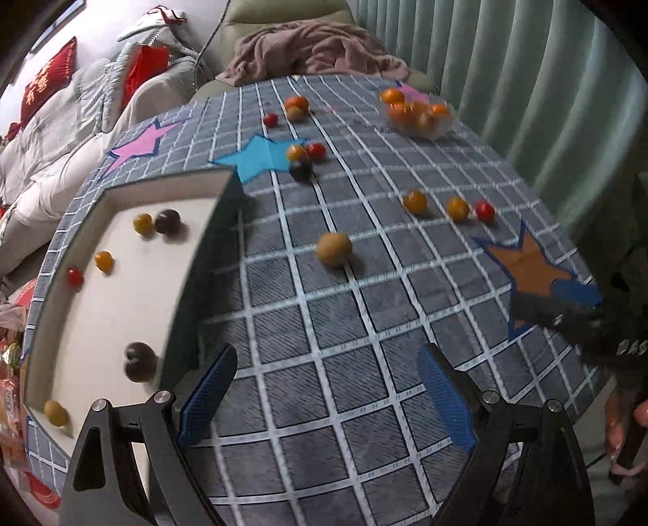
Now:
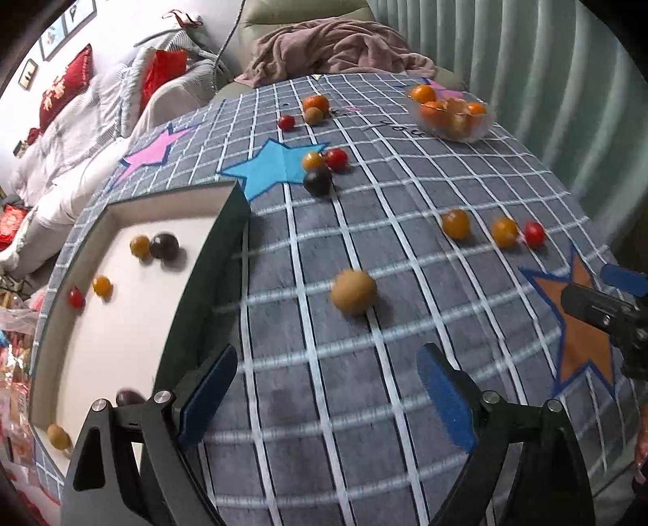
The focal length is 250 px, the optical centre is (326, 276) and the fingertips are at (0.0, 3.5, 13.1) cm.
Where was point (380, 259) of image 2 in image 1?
[353, 228]
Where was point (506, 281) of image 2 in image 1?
[459, 246]
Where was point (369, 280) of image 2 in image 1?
[345, 241]
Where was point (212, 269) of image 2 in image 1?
[213, 239]
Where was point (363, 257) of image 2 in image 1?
[340, 227]
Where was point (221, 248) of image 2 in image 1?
[221, 222]
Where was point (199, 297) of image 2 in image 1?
[204, 264]
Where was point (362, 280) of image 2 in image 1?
[339, 241]
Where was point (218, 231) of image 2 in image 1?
[219, 208]
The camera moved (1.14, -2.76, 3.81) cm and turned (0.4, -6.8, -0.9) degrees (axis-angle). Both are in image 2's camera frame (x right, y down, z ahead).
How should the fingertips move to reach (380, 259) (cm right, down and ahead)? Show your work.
In image 1: (353, 228)
Lens distortion: small
With the camera's turn undone = (353, 228) rotated by (-0.4, 6.8, 0.9) degrees = (384, 230)
Disparity in y = 230 - 259 = -29 px
Pixels from centre = 230 - 276 = -46 px
Depth = (focal length * move down - pixels from centre * move ahead) / disparity = (250 * (-2.76) - (-46) * 3.81) / (-29) = (-690 - (-175.26)) / (-29) = -514.74 / (-29) = 17.7 cm
Right of the camera = (x - centre x) * depth / focal length = (380 - 326) * 17.7 / 250 = 3.8 cm
Down from the camera = (y - centre y) * depth / focal length = (259 - 276) * 17.7 / 250 = -1.2 cm
Offset = (right, down, depth) - fingertips = (3.8, -1.2, 17.7) - (0.0, 3.5, 13.1) = (3.8, -4.7, 4.6) cm
Between the fingers? no
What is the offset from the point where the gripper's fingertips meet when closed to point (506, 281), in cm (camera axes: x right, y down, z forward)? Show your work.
In image 1: (459, 246)
Lens distortion: too large to triangulate
Depth by eye ≈ 15.0 cm
Right of the camera ≈ 13.2 cm
Down from the camera ≈ 0.3 cm
Offset = (right, down, depth) - fingertips = (13.2, 0.3, 15.0) - (0.0, 3.5, 13.1) = (13.2, -3.2, 1.9) cm
Between the fingers? no
